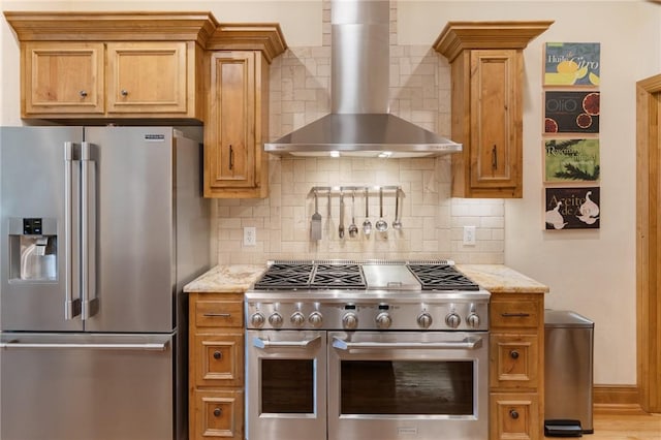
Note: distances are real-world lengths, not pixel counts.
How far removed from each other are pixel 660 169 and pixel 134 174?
3337 mm

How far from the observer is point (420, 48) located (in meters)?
3.34

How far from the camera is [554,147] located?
3318 millimetres

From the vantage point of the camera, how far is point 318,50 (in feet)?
11.0

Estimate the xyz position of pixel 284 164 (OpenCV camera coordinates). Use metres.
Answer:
(-0.32, -0.39, 3.38)

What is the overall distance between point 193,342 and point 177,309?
0.67 ft

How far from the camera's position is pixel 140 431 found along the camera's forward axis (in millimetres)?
2531

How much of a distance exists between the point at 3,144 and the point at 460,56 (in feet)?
8.76

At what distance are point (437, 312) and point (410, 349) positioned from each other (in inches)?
9.6

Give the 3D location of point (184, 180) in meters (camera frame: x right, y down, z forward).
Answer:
(-0.83, -0.23, 2.74)

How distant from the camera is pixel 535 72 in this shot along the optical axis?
3.32m

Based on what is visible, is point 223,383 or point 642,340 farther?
point 642,340

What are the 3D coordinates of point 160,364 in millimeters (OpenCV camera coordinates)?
(-897, 760, 2535)

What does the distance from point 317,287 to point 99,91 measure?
1.71 meters

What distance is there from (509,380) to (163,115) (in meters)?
2.45

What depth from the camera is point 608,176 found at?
131 inches

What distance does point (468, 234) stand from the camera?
336 cm

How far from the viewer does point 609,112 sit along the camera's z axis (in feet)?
10.9

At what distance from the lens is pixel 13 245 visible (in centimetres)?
252

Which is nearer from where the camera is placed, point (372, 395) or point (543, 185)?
point (372, 395)
